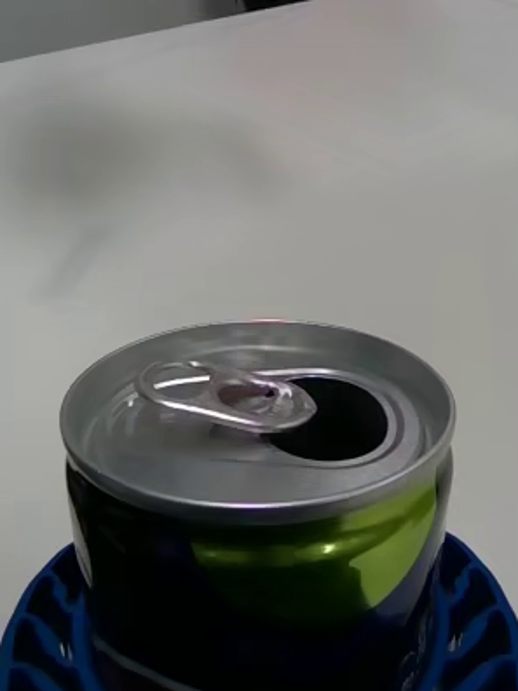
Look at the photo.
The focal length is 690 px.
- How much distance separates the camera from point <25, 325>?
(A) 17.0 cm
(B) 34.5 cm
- (B)
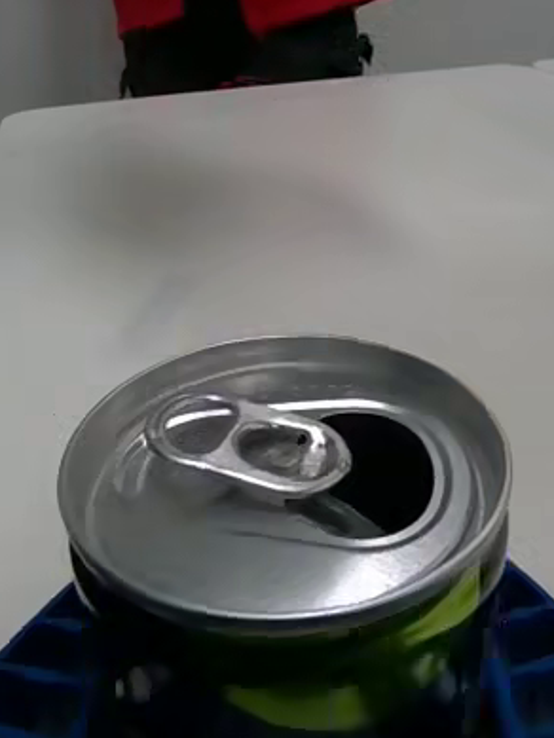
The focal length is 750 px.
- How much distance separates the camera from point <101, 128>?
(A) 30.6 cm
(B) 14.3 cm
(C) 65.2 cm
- (C)
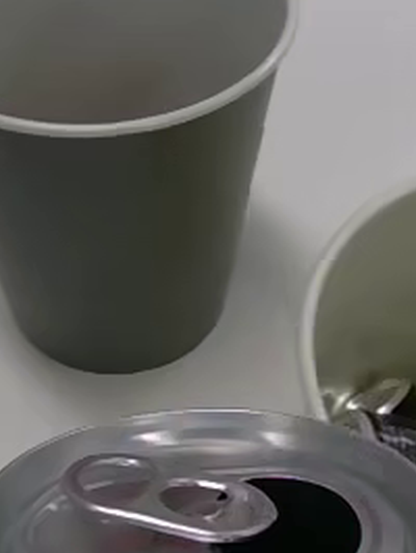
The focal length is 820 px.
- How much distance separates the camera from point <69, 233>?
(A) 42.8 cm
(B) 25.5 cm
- (A)
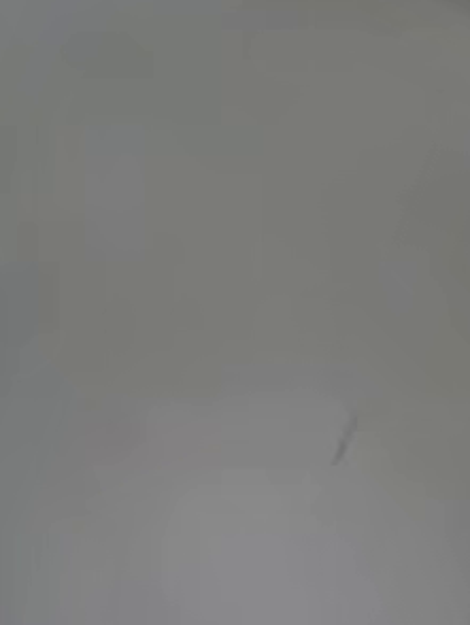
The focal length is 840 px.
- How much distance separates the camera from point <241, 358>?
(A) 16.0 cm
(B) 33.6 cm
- (B)
